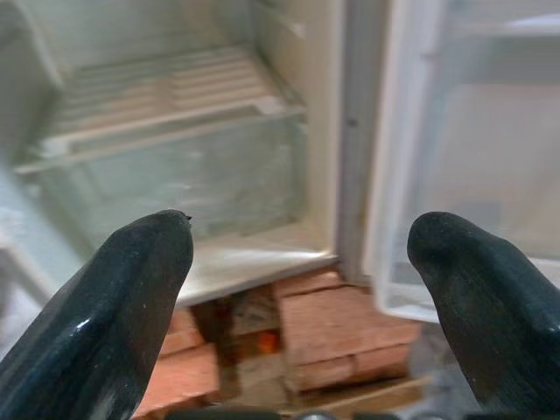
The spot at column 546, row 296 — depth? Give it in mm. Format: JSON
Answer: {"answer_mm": 61}
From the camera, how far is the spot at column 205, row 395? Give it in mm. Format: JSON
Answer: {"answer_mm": 608}
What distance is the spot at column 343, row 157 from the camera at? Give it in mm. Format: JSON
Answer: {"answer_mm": 425}
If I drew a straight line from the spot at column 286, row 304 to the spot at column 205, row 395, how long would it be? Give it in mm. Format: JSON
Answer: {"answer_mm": 216}
